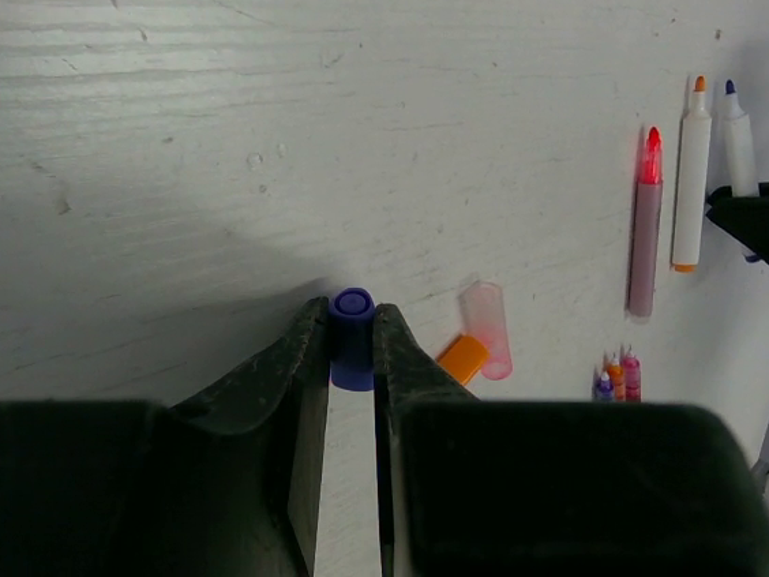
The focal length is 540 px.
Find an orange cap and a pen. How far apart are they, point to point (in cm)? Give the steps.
Orange cap: pixel (466, 355), depth ≈ 19.3 cm
Pen: pixel (648, 201), depth ≈ 25.6 cm
Difference in the image plane ≈ 11.6 cm
Depth difference = 25.6 − 19.3 = 6.3 cm
Total distance = √(difference in the image plane² + depth difference²) = √(11.6² + 6.3²) = 13.2 cm
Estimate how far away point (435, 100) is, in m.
0.159
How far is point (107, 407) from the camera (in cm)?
3.5
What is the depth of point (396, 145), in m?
0.154
